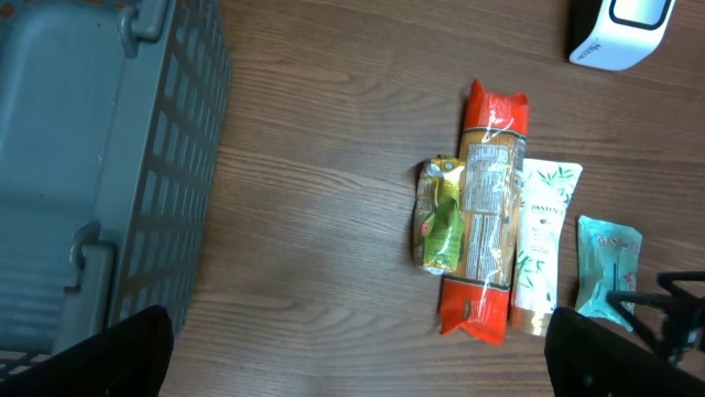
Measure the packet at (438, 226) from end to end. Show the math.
Physical span ~ 12.8 cm
Endpoints: (436, 274), (442, 156)
Span in the image = sqrt((442 - 436)**2 + (274 - 156)**2) = 118 px
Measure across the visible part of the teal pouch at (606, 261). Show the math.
Physical span ~ 11.6 cm
Endpoints: (600, 316), (611, 223)
Span in the image = sqrt((611 - 600)**2 + (316 - 223)**2) = 94 px
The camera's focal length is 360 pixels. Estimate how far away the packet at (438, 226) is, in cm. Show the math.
Distance from the camera = focal length * physical span / span in the image = 360 * 12.8 / 118 = 39.1 cm
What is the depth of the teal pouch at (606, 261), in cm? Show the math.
Distance from the camera = focal length * physical span / span in the image = 360 * 11.6 / 94 = 44.4 cm
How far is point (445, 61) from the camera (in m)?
0.468
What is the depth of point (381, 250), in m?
0.437
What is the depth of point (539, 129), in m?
0.472
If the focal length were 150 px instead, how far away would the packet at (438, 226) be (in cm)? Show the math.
Distance from the camera = focal length * physical span / span in the image = 150 * 12.8 / 118 = 16.3 cm
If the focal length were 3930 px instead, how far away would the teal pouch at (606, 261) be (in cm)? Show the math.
Distance from the camera = focal length * physical span / span in the image = 3930 * 11.6 / 94 = 485.0 cm
